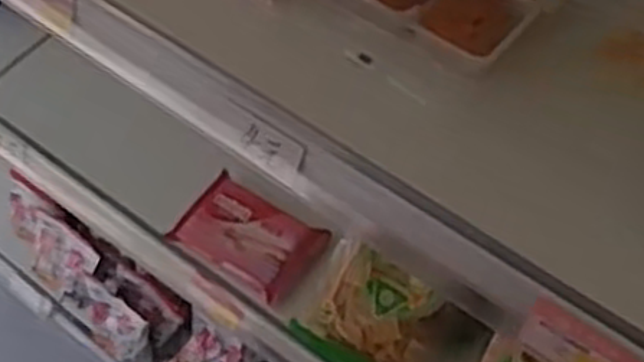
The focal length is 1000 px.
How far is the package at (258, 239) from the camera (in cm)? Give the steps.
Edge pixels: (196, 200), (306, 275)
Physical size ≈ 14.0 cm
Apparent size = √((306 − 196)² + (275 − 200)²) = 133 px
Depth = focal length × physical size ÷ apparent size = 1000 × 14.0 ÷ 133 = 105.3 cm
